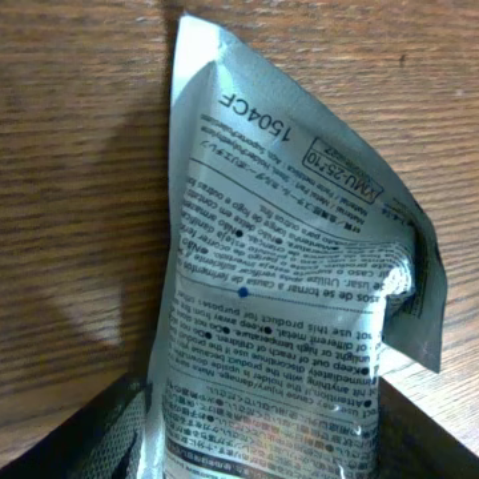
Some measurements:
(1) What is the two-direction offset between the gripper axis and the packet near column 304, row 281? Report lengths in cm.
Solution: 1.0 centimeters to the right, then 3.3 centimeters up
